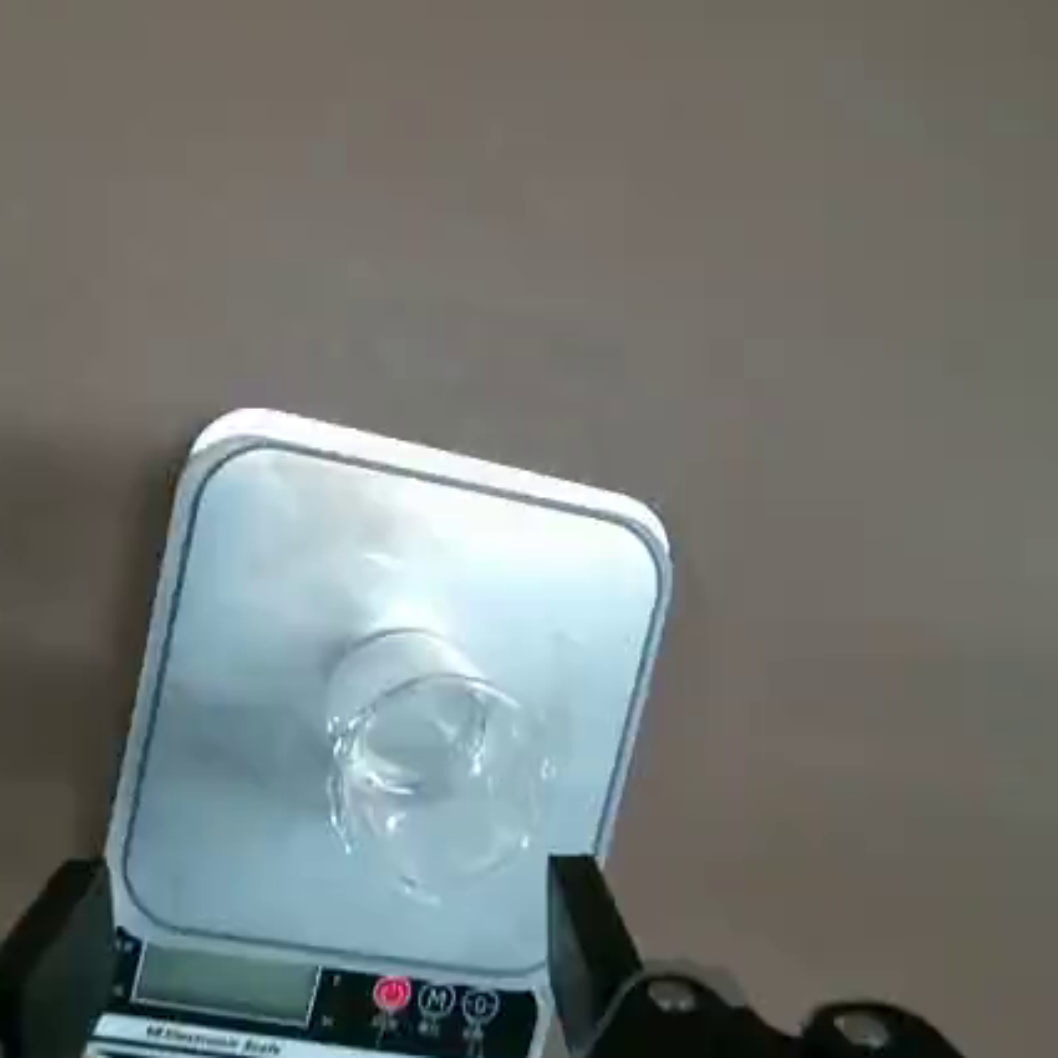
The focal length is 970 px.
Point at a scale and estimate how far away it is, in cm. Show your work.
Location: (399, 655)
Edges: (130, 728), (610, 828)
Size in pixels = √((610 - 130)² + (828 - 728)²) = 490 px
Physical size ≈ 14.2 cm
Depth = focal length · physical size / size in pixels = 970 · 14.2 / 490 = 28.1 cm
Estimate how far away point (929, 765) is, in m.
0.329
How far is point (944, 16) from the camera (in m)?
0.303
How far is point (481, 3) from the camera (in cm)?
28.3
